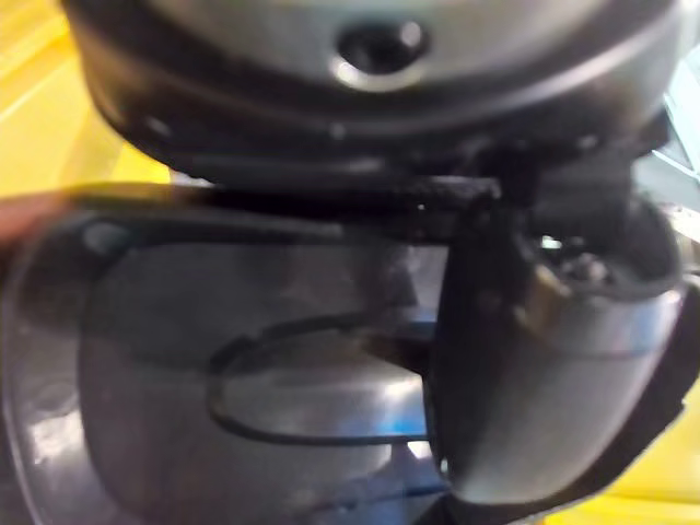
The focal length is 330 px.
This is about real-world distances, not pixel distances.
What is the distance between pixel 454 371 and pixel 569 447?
0.03 m

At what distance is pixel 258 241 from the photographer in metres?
0.08

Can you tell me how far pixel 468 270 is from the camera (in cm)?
6.2

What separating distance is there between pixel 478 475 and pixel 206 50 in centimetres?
9.7

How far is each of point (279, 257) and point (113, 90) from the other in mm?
44

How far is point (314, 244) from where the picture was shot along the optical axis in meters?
0.09

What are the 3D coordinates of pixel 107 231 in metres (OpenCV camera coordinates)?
(-0.062, -0.013, 0.079)

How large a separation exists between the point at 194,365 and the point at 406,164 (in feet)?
0.24

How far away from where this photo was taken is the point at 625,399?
5.5 cm

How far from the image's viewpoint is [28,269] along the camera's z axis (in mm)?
77

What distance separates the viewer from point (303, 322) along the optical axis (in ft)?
0.29

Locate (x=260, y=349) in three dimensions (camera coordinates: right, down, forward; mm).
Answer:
(-28, 18, 89)

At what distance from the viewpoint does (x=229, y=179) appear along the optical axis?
0.06 meters

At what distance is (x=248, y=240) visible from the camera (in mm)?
79

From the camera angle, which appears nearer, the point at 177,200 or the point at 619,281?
the point at 619,281

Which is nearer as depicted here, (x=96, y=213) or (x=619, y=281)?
(x=619, y=281)

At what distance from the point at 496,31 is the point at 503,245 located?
3.0cm

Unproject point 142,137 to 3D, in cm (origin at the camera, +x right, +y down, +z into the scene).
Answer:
(-3.8, -2.5, 5.5)

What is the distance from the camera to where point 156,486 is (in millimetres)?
86

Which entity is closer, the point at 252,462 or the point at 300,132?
the point at 300,132

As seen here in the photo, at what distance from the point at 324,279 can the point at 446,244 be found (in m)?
0.03
